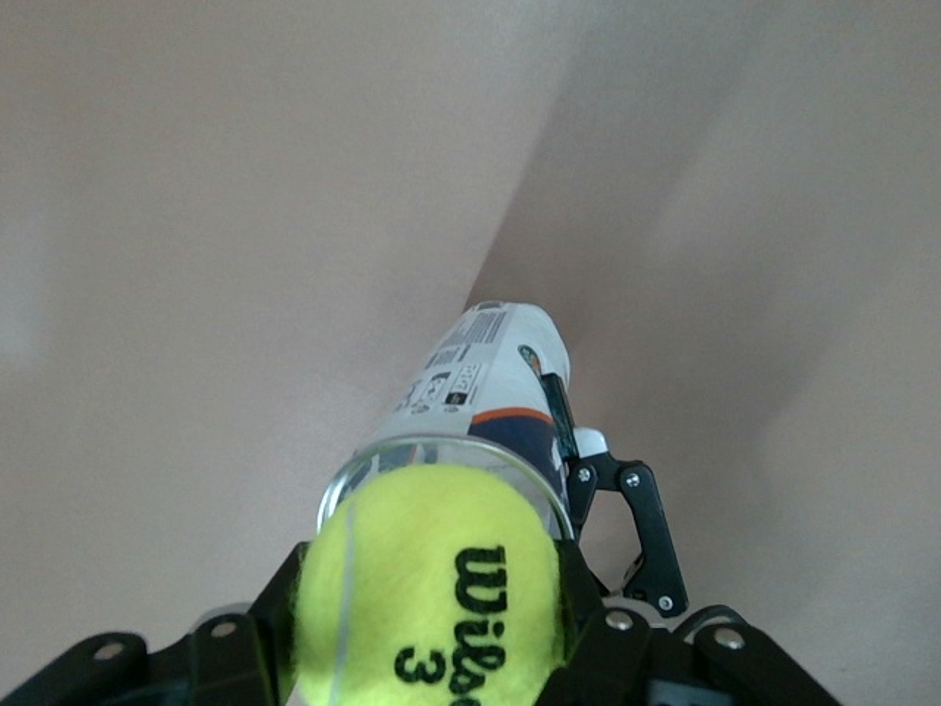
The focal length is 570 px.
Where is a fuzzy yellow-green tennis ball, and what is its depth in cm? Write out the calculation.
Pixel: (430, 584)
Edges: (299, 585), (557, 585)
Span in pixels = 557 - 299 = 258 px
Real span ≈ 5.9 cm
Depth = focal length × real span / span in pixels = 570 × 5.9 / 258 = 13.0 cm
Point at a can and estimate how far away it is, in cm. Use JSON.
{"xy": [475, 411], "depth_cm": 17.6}
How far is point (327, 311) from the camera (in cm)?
35.8
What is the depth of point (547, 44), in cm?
29.4
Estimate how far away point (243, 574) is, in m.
0.446
